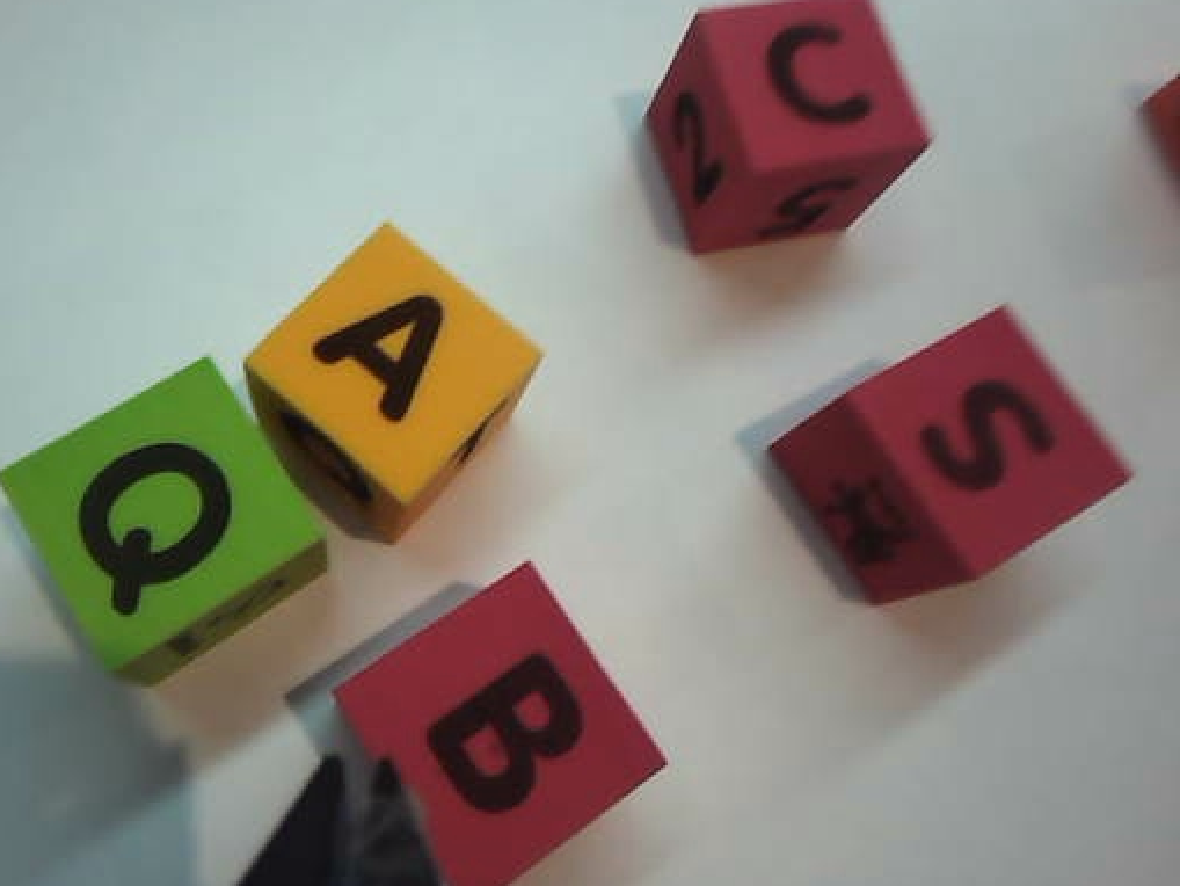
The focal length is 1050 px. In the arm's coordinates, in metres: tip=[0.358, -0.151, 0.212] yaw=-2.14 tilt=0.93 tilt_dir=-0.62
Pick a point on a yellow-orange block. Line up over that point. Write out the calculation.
Yellow-orange block: at (395, 379)
Going straight down, the gripper lands at: (361, 829)
Offset right in the picture ≈ 0.002 m
Offset up in the picture ≈ 0.093 m
Picture right, in the arm's axes = (cos(yaw), sin(yaw)) = (cos(-2.14), sin(-2.14)) = (-0.539, -0.842)
Picture up, in the arm's axes = (-sin(yaw), cos(yaw)) = (0.842, -0.539)
Move = offset right × picture right + offset up × picture up = 0.002 × (-0.539, -0.842) + 0.093 × (0.842, -0.539) = (0.077, -0.052) m
New position = tip + move = (0.358, -0.151) + (0.077, -0.052) = (0.435, -0.203) m
Length of the move = √(0.077² + (-0.052)²) = 0.093 m
Lined up before the move (within 0.02 m)? 0.093 ≥ 0.02, so no
